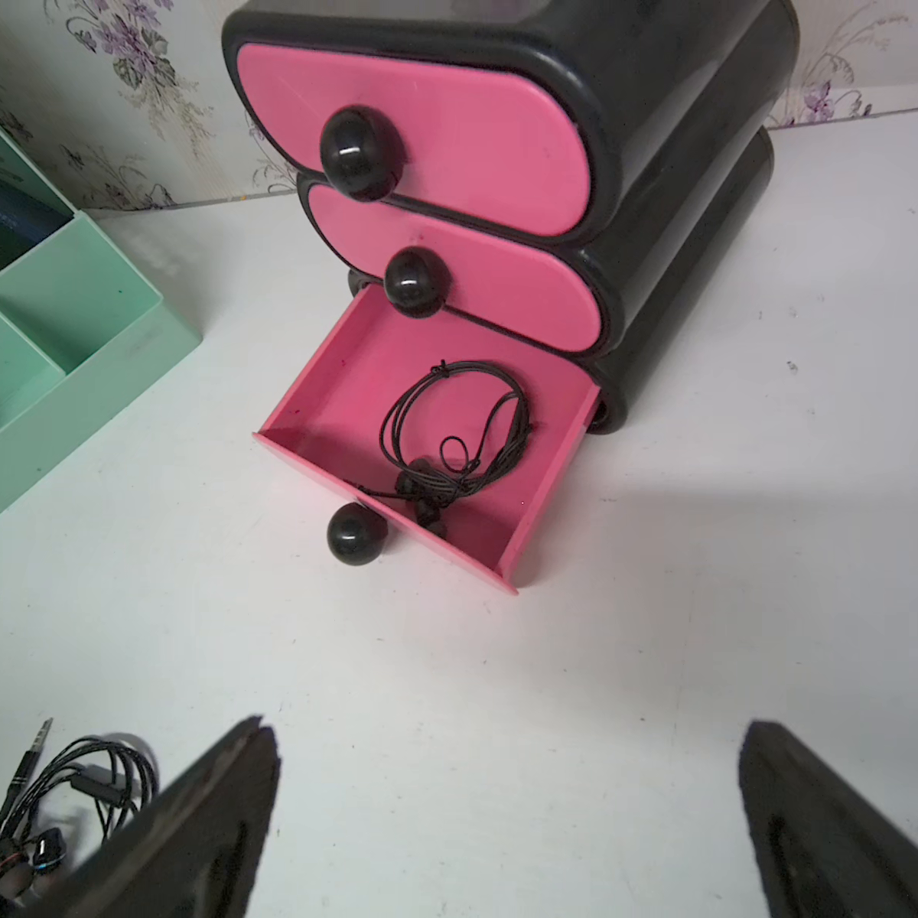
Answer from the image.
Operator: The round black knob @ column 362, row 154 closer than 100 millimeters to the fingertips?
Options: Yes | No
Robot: No
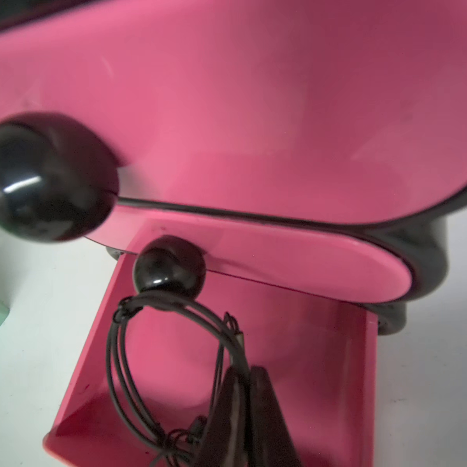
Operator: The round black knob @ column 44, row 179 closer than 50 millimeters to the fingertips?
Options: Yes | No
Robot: No
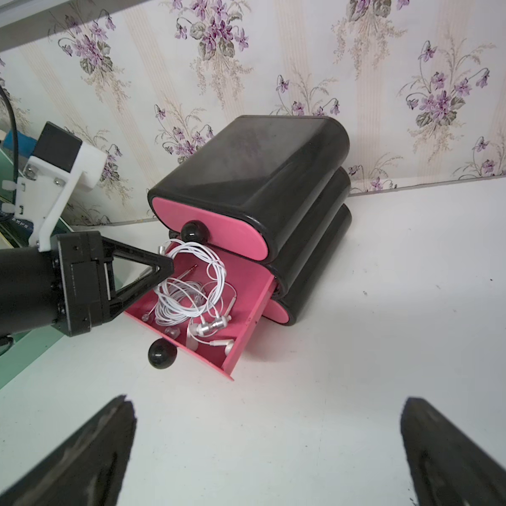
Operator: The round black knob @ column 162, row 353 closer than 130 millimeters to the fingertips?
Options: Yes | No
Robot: No
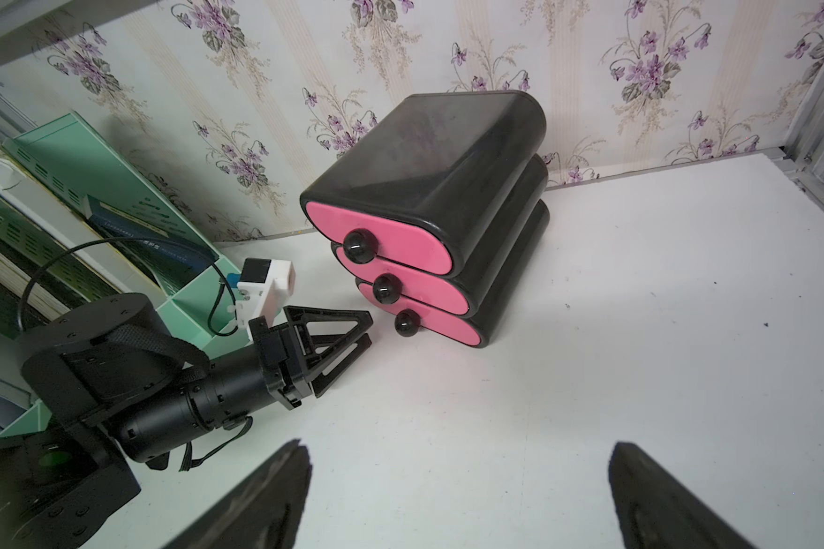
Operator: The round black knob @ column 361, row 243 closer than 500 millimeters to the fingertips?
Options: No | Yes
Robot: Yes
